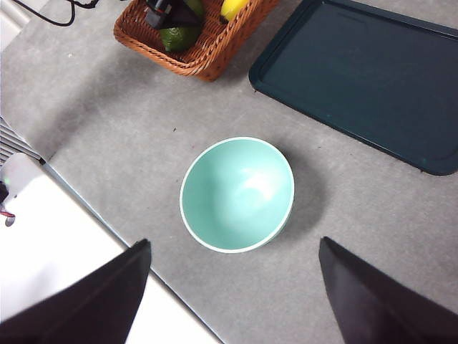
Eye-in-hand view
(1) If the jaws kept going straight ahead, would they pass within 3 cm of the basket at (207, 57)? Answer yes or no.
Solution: no
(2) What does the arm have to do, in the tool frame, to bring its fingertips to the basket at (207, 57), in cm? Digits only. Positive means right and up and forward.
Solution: [-3.2, 5.9, 30.6]
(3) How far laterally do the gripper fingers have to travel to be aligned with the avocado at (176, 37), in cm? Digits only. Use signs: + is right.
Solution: -8.1
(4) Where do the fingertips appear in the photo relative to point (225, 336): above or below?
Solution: above
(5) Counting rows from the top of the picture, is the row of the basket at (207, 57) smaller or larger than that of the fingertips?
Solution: smaller
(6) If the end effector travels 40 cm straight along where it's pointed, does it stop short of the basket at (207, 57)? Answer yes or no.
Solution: no
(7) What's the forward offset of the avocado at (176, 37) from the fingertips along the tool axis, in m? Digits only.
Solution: 0.380
